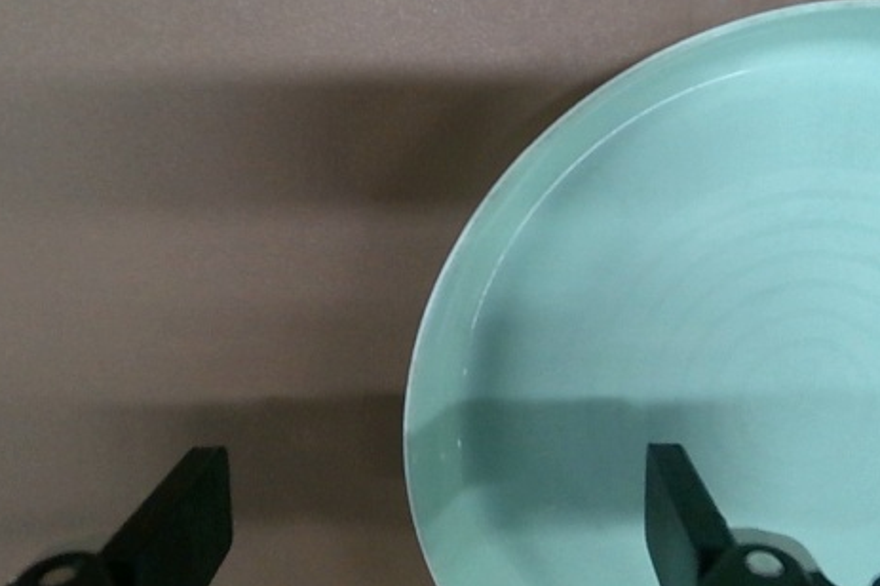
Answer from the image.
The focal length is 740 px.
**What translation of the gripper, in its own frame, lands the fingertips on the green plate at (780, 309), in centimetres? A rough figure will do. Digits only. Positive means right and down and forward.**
[+8, -3, +1]

